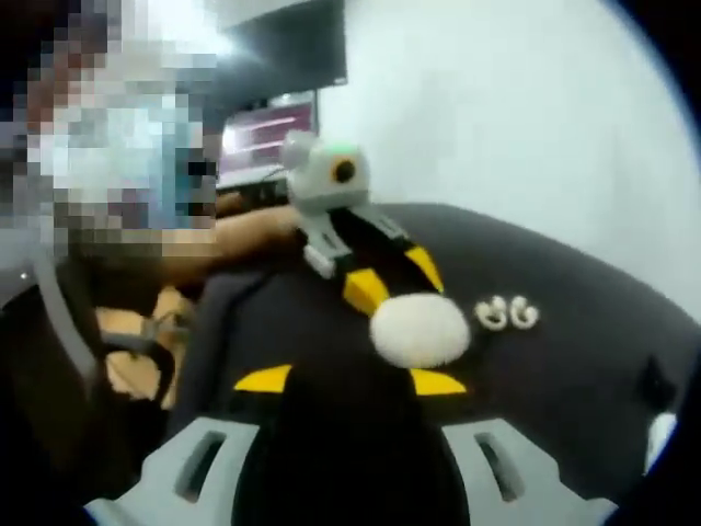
depth reading for the spot at pixel (294, 357): 5.5 inches
viewer distance to the spot at pixel (426, 146): 31.3 inches
camera range to the spot at pixel (241, 91): 21.9 inches
distant one of the spot at pixel (501, 300), the spot at pixel (313, 290): The spot at pixel (313, 290)
viewer distance to the spot at pixel (332, 338): 6.3 inches
the spot at pixel (241, 91) / the spot at pixel (501, 300) distance: 34.8 inches
the spot at pixel (477, 244) range from camera: 13.7 inches
